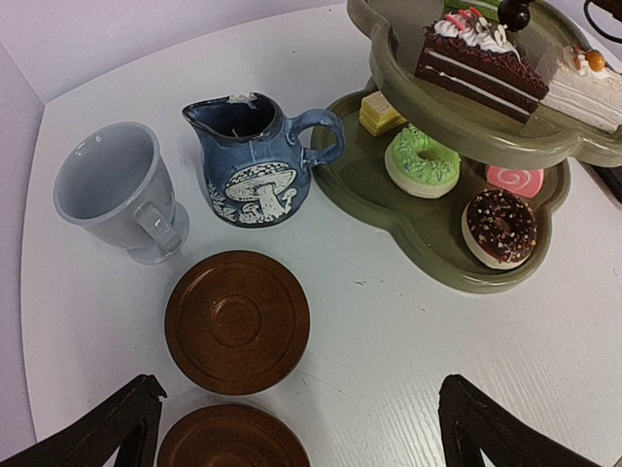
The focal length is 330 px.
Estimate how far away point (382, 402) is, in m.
0.21
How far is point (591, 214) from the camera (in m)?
0.27
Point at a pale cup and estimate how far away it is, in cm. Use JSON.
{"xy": [117, 190], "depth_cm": 23.5}
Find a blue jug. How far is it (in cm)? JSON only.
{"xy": [255, 161], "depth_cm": 22.5}
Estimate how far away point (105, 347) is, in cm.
23.2
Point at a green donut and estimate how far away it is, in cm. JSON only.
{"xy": [423, 161], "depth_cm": 25.9}
